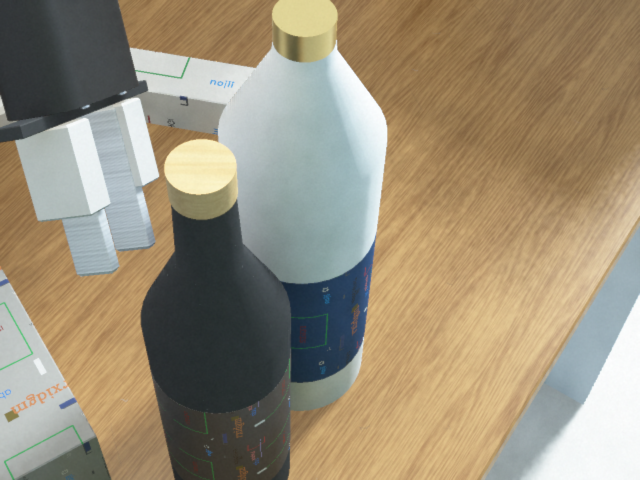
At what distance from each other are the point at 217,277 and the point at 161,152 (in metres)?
0.379

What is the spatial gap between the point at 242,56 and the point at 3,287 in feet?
1.081

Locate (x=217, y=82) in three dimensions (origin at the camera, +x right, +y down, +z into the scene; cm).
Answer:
(-8.2, -12.6, 82.3)

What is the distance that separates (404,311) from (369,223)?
197 millimetres

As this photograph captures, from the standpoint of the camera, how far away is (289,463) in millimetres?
661

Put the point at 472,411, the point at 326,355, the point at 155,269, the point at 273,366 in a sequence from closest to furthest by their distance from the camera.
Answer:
the point at 273,366, the point at 326,355, the point at 472,411, the point at 155,269

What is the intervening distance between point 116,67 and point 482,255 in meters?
0.373

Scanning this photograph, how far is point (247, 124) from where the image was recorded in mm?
506

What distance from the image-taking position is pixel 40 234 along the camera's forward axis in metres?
0.778

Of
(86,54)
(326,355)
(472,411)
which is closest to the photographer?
(86,54)

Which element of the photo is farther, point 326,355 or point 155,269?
point 155,269

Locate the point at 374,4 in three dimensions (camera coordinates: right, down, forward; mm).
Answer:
(50, -215, 941)

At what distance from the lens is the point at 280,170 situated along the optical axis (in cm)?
50.4

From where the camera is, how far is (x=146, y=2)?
3.066 feet

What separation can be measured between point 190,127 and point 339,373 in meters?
0.272

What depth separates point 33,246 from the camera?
2.531 feet

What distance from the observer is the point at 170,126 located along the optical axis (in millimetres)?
845

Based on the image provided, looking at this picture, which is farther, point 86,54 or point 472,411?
point 472,411

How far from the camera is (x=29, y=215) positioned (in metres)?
0.789

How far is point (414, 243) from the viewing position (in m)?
0.782

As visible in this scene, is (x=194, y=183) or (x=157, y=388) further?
(x=157, y=388)

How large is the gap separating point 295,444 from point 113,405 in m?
0.126

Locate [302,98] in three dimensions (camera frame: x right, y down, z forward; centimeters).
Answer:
(-0.8, -6.7, 48.7)
